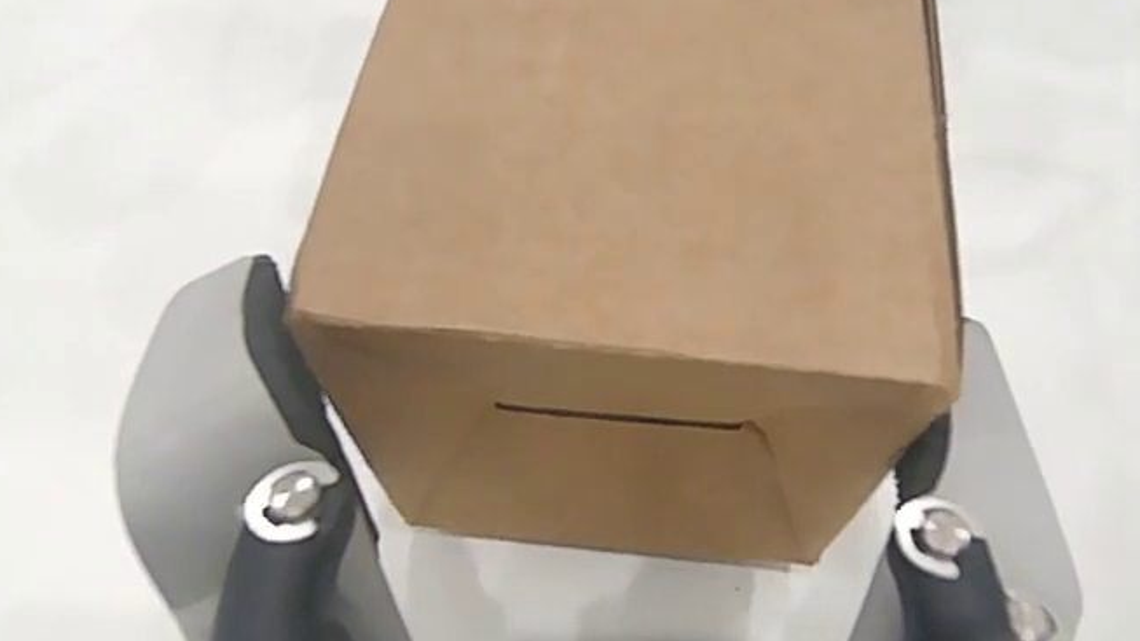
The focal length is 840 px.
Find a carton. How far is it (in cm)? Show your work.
Pixel: (636, 175)
Edges: (361, 73), (954, 271)
Apparent size = sqrt((954 - 361)**2 + (271 - 73)**2) = 625 px
Physical size ~ 8.4 cm
Depth = focal length * physical size / apparent size = 840 * 8.4 / 625 = 11.3 cm
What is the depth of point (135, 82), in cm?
22.7
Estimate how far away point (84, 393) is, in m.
0.178
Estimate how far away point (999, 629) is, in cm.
8.0
